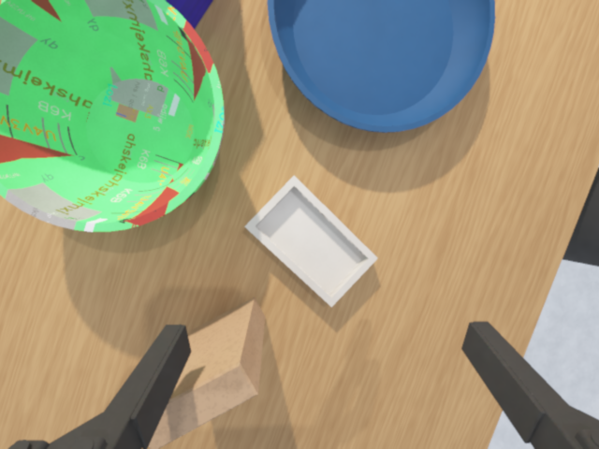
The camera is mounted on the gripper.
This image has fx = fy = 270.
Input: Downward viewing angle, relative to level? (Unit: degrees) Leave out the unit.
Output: 83
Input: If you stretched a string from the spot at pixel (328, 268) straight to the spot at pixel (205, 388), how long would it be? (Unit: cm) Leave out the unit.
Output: 9.8
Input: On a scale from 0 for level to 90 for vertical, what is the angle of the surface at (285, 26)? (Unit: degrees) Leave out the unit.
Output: 45
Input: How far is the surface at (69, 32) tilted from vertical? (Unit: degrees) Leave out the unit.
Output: 27
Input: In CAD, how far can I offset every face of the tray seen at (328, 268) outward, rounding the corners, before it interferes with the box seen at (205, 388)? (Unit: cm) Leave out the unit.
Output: 3.1
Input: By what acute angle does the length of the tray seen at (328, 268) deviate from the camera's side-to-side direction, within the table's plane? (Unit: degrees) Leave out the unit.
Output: 44
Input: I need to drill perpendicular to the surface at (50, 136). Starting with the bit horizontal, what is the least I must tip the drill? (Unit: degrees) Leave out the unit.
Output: 33
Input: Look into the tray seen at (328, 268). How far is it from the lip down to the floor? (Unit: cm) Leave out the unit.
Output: 0.8
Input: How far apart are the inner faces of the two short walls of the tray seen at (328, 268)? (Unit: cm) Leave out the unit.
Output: 6.6
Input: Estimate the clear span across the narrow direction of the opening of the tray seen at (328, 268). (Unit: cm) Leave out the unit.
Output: 3.5
